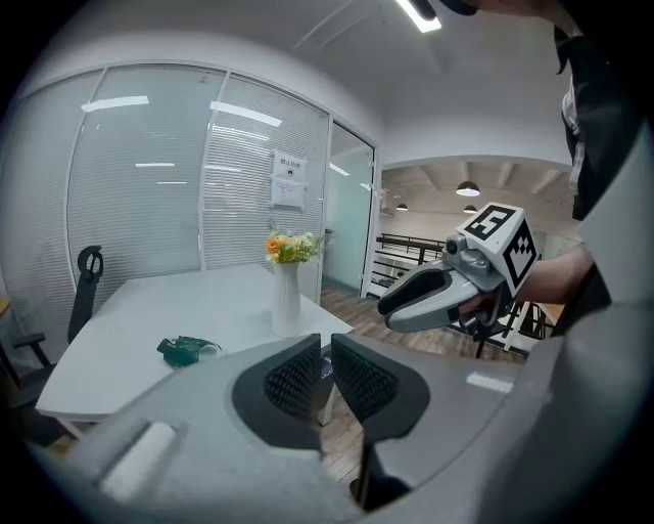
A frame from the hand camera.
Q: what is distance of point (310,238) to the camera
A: 42.0 cm
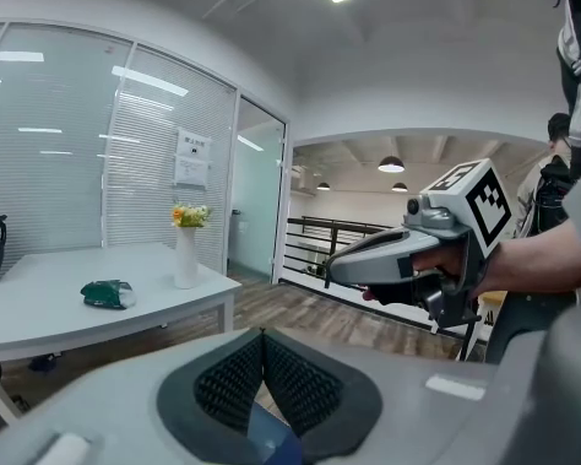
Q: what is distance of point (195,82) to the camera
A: 131.3 cm
